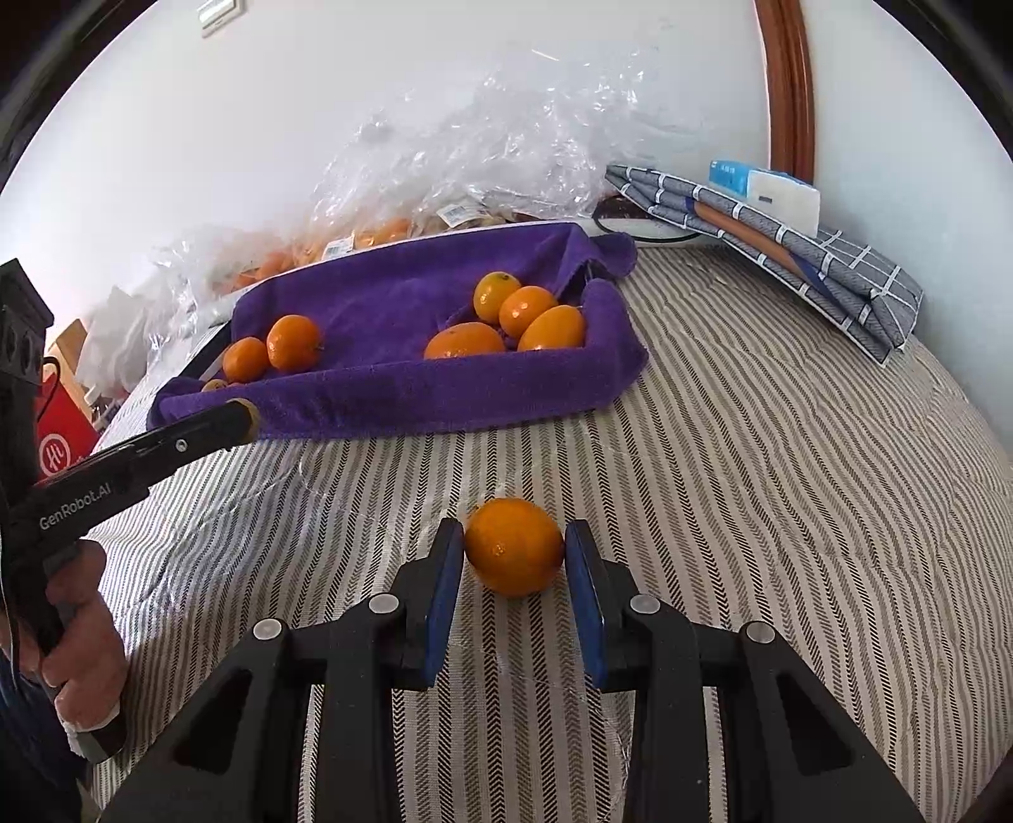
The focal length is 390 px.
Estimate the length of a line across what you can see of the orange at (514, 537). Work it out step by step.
Physical size ~ 3.3 cm
Edge pixels: (514, 497), (514, 599)
Size in the image = 599 - 497 = 102 px
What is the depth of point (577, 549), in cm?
10.7
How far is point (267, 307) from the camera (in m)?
0.33
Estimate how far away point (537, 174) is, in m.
0.34
